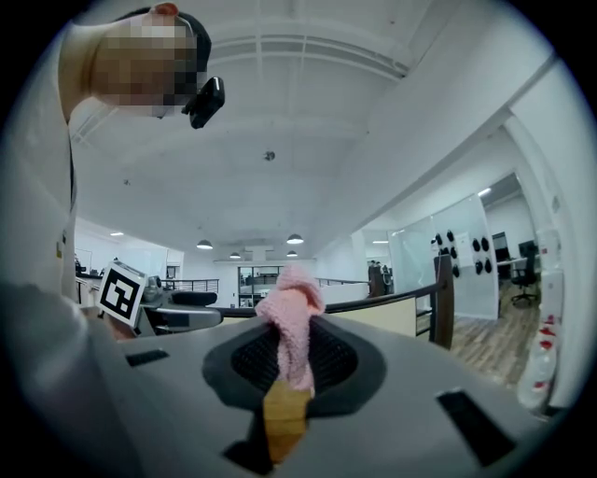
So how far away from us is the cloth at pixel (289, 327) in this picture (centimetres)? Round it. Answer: It's roughly 8 centimetres from the lens.
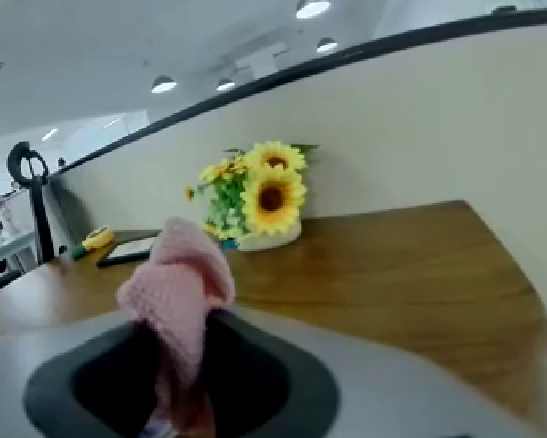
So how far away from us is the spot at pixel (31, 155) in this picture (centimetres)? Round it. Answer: It's roughly 58 centimetres from the lens.
